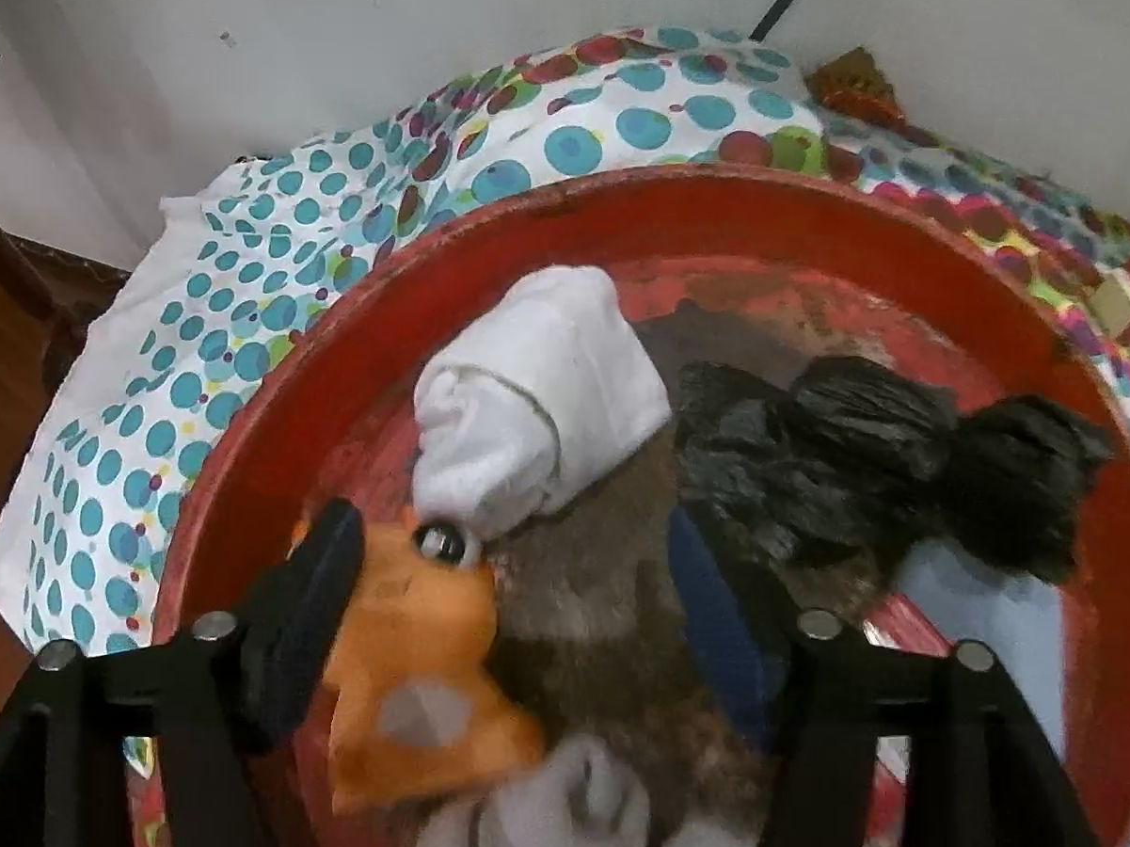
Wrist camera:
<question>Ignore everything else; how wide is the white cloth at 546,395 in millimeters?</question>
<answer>Around 52 mm, I'd say.</answer>
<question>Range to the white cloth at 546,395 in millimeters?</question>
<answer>Around 136 mm.</answer>
